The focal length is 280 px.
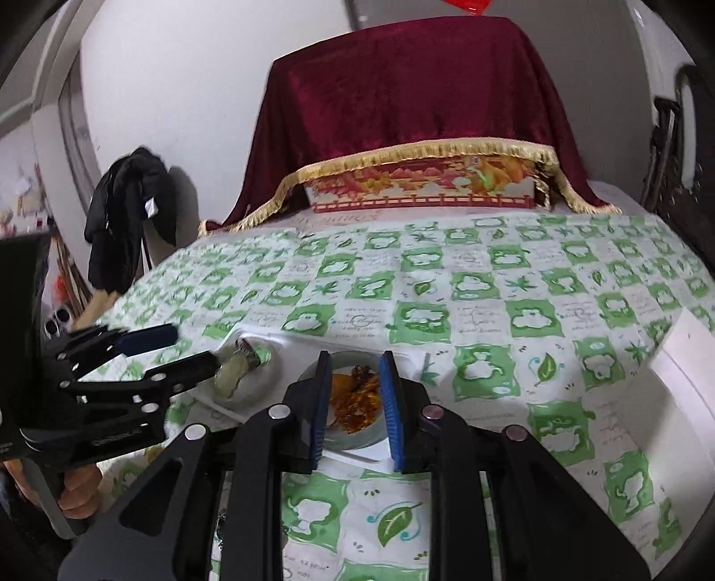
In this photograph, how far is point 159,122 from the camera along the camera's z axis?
725mm

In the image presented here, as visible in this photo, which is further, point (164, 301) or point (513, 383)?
point (164, 301)

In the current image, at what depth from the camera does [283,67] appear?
0.337m

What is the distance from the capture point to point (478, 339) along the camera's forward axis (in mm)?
181

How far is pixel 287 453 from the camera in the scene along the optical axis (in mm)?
64

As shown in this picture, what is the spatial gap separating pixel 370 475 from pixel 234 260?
35.7cm

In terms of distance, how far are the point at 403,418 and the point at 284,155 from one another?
498 millimetres

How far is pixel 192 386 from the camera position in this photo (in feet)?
0.461

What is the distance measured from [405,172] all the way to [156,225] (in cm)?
97.9

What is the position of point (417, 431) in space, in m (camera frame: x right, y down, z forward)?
(0.018, 0.041, 0.072)

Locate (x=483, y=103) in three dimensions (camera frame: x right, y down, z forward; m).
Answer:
(0.180, -0.264, 0.286)

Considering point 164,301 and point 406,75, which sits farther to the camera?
point 164,301

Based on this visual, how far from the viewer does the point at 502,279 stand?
0.746 ft

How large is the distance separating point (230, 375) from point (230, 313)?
0.331ft

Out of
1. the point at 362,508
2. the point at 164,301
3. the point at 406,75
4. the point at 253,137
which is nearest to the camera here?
the point at 362,508

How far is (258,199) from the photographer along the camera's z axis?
1.623ft

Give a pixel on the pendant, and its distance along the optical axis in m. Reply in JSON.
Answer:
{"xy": [233, 371], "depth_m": 0.195}

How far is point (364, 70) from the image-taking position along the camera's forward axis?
1.019 feet

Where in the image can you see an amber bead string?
[358, 398]
